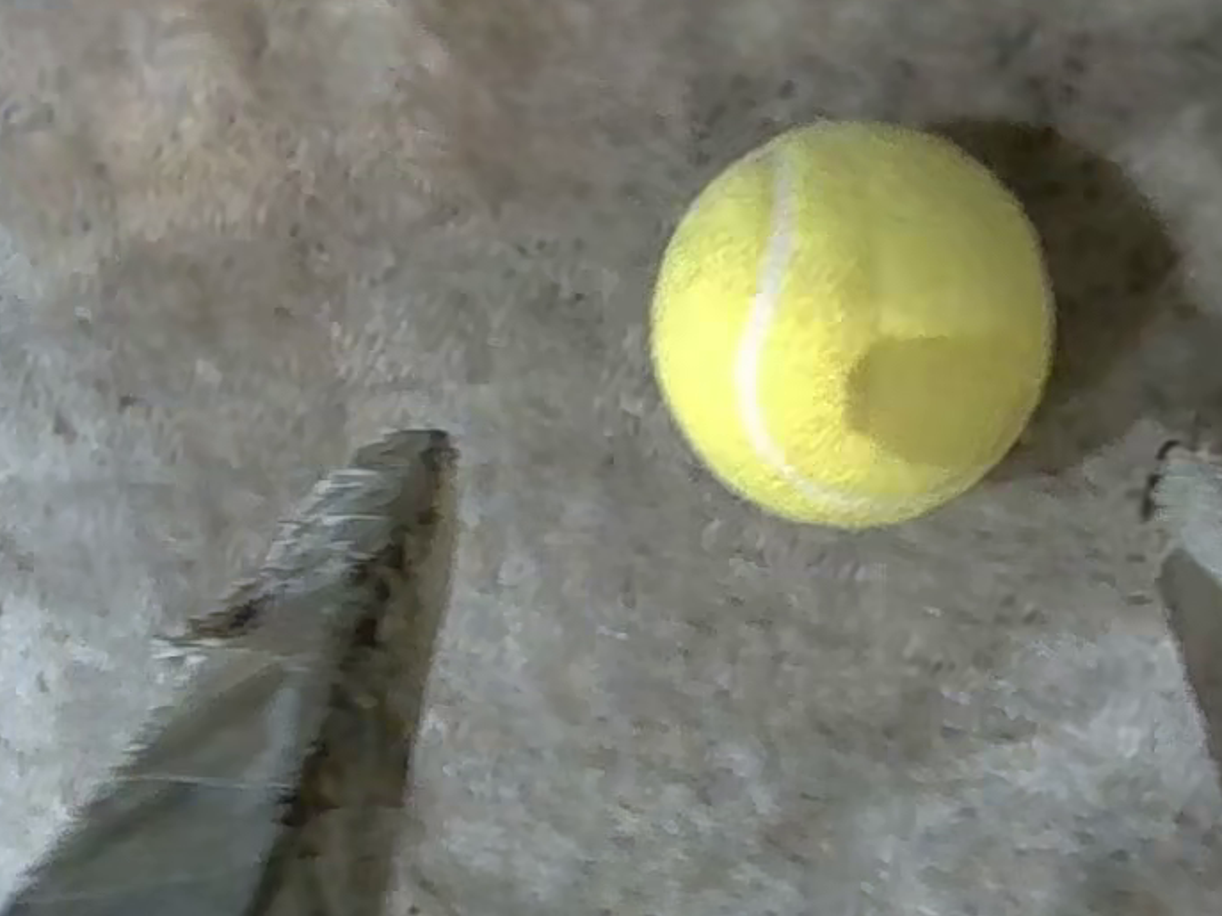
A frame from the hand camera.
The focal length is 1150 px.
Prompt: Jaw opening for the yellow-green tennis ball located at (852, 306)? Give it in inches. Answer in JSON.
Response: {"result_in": 2.5}

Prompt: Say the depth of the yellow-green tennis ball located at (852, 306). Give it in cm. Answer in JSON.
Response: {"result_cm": 16.7}

